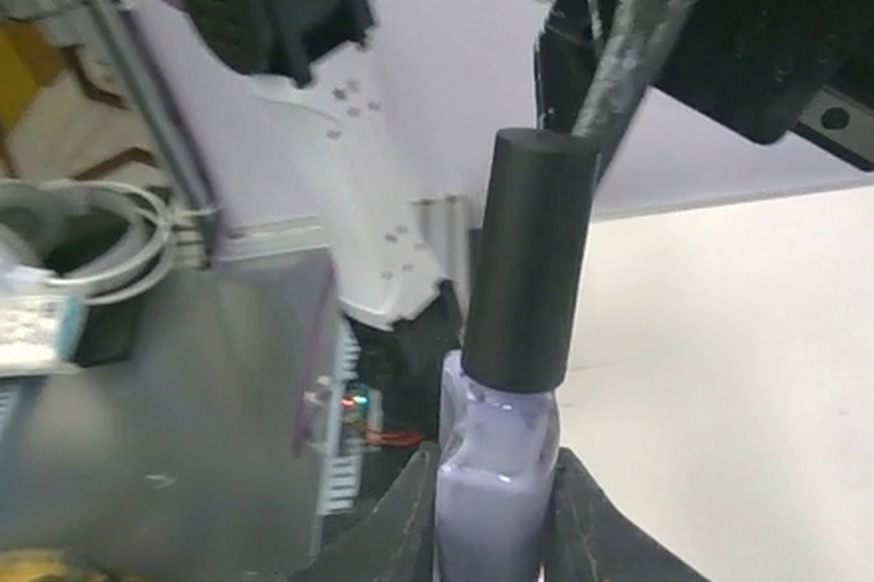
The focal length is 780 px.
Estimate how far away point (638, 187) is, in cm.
88.6
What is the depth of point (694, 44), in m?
0.17
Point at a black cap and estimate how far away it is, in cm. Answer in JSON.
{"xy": [543, 183], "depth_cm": 9.8}
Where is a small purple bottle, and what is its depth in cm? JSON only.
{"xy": [497, 422], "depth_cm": 10.9}
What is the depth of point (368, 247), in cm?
51.4
